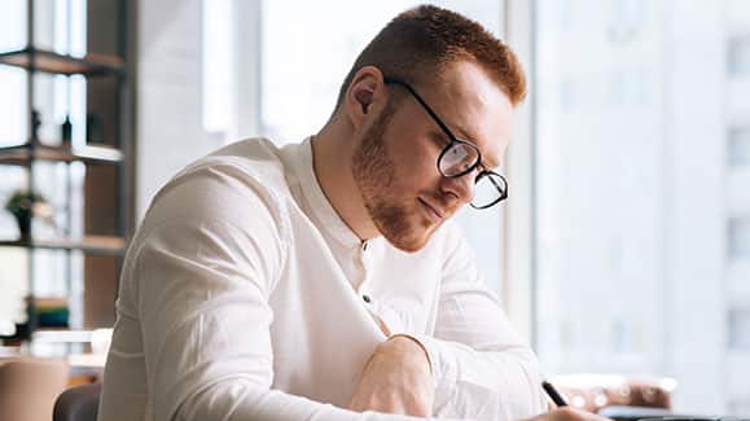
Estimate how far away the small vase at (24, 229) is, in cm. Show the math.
Edges: (23, 212), (26, 242)
Physical size ≈ 13.5 cm
Size in pixels = sqrt((26 - 23)^2 + (242 - 212)^2) = 30 px
Focal length ≈ 1170 px
Depth = focal length * physical size / size in pixels = 1170 * 13.5 / 30 = 526.5 cm
